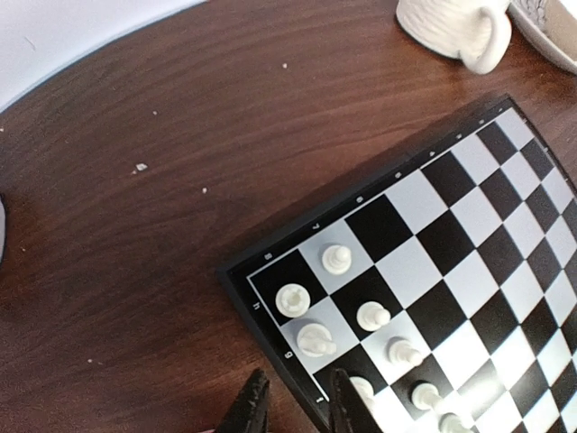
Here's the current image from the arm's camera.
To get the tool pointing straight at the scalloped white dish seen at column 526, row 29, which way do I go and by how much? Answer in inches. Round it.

11 to the right, 8 up

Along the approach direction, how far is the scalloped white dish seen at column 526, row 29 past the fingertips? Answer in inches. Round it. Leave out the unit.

10

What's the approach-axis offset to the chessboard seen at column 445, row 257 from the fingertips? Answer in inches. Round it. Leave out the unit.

3

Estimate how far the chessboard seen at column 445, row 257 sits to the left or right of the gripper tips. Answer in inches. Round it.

3 to the right

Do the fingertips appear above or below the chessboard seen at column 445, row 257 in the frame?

below

